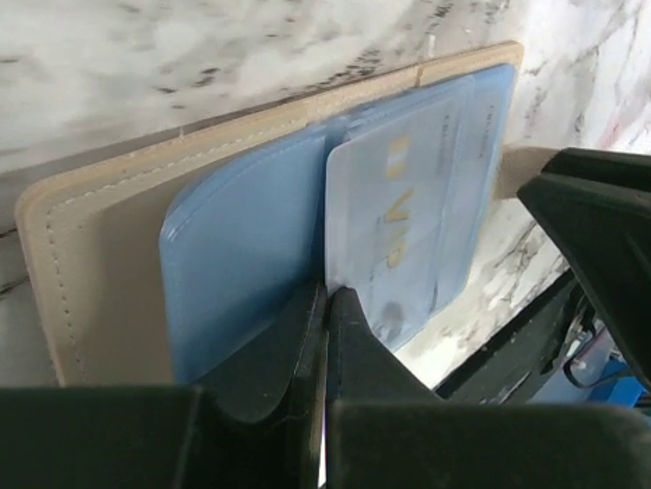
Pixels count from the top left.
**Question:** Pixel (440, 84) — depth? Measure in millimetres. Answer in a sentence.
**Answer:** Pixel (440, 84) is at a depth of 150 millimetres.

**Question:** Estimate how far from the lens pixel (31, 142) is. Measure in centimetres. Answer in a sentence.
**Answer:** The z-distance from the camera to pixel (31, 142) is 8.3 centimetres.

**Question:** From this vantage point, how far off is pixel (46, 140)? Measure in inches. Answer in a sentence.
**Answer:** The z-distance from the camera to pixel (46, 140) is 3.3 inches.

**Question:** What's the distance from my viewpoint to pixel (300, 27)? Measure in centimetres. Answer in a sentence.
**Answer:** Pixel (300, 27) appears at a camera distance of 11.0 centimetres.

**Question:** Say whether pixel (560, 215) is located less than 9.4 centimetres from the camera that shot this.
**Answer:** no

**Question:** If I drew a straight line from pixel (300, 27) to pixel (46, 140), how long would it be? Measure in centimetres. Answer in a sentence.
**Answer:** The distance of pixel (300, 27) from pixel (46, 140) is about 5.3 centimetres.

